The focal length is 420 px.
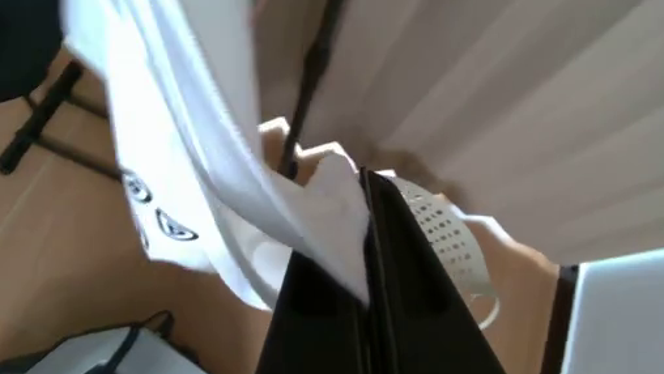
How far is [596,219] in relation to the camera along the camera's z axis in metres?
1.19

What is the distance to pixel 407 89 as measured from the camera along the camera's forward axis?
1.02 m

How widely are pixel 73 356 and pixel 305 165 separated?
841 mm

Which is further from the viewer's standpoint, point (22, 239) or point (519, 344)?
point (519, 344)

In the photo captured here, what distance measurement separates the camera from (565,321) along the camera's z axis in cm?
142.0

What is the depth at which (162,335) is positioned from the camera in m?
0.97

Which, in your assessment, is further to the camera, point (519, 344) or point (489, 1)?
point (519, 344)

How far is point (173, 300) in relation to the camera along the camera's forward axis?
1.20 meters

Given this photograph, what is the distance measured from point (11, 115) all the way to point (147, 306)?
720mm

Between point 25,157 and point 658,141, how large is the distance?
5.283ft

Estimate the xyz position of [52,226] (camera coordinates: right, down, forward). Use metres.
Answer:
(-0.805, 0.115, 1.190)

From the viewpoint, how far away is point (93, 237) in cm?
120.5

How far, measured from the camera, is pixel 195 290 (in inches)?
48.10

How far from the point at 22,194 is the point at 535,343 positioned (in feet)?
5.56

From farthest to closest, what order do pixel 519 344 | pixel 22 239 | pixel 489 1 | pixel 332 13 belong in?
1. pixel 519 344
2. pixel 22 239
3. pixel 489 1
4. pixel 332 13

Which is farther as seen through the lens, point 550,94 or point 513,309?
point 513,309

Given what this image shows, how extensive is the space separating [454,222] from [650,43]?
59.6 centimetres

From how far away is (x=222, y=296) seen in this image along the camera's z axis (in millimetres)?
1232

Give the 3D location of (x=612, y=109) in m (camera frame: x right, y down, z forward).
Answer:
(0.545, -0.151, 0.838)

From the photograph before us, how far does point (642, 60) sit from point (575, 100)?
0.451ft

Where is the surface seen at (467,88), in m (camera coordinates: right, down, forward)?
(0.298, -0.218, 0.953)

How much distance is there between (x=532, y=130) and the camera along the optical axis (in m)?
0.97

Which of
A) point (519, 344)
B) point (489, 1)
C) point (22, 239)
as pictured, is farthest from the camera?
point (519, 344)
